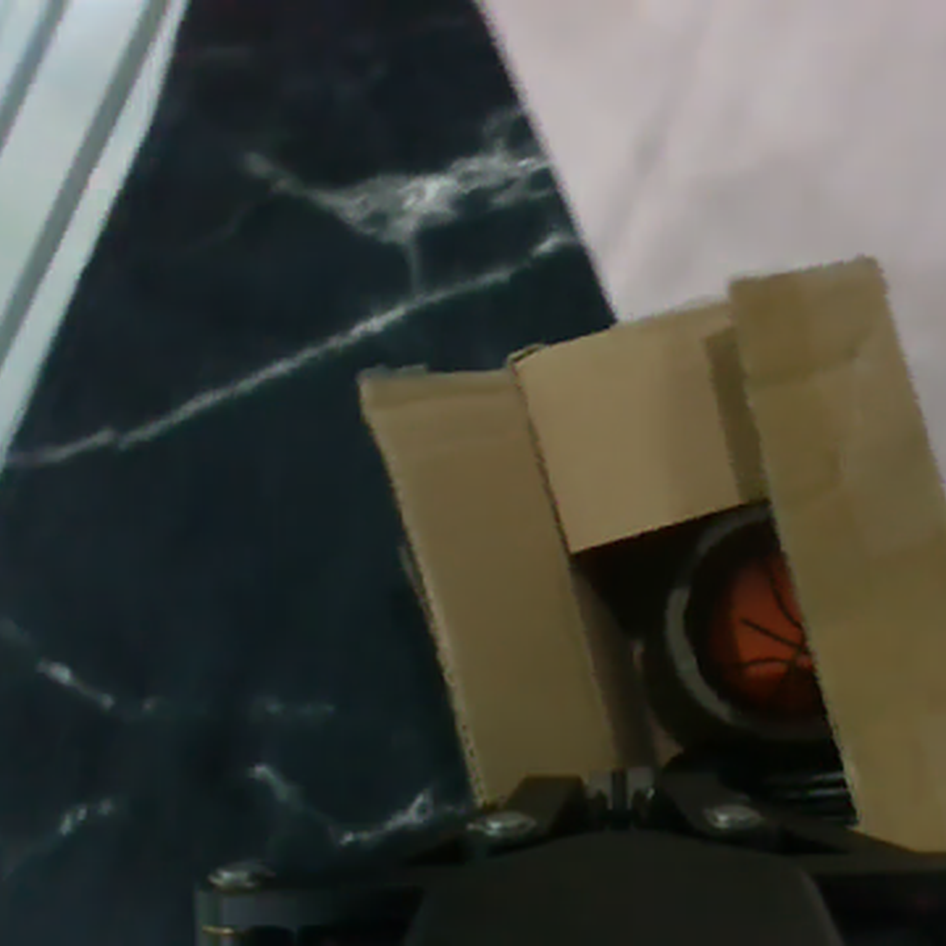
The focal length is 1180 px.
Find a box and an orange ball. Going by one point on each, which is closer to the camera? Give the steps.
Box: at (729, 408), depth ≈ 32.7 cm
Orange ball: at (758, 642), depth ≈ 41.2 cm
Depths: 32.7 < 41.2
Closer: box
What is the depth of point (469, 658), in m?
0.290
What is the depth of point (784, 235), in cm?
47.3
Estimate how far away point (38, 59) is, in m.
0.492
